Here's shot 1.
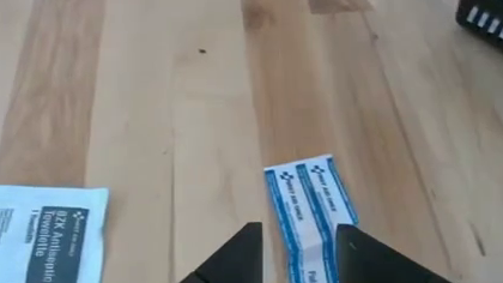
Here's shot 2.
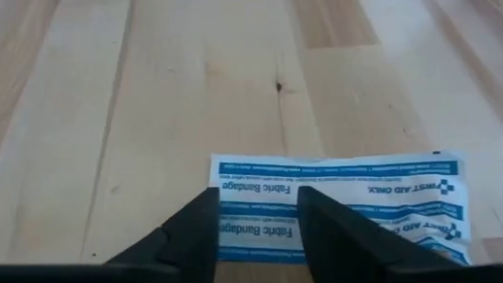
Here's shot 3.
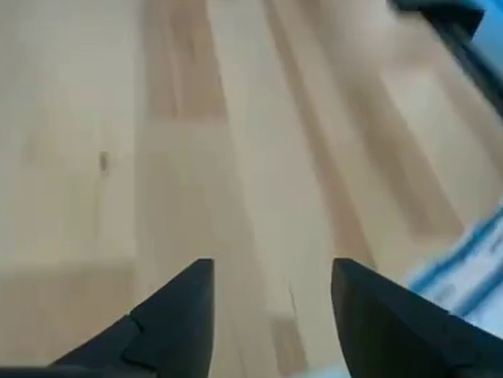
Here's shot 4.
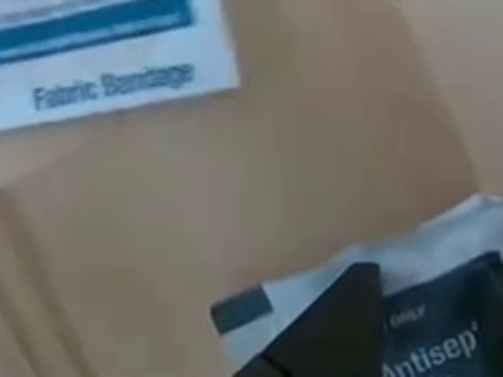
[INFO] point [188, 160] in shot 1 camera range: 19.0 centimetres
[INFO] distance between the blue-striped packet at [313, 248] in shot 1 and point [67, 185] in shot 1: 11.7 centimetres
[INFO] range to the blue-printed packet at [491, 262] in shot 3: 17.6 centimetres
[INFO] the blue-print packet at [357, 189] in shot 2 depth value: 10.2 centimetres
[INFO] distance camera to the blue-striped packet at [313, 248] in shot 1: 16.5 centimetres
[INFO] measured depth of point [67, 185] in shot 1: 18.4 centimetres
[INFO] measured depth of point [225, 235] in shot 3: 17.0 centimetres
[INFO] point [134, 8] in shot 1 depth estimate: 24.9 centimetres
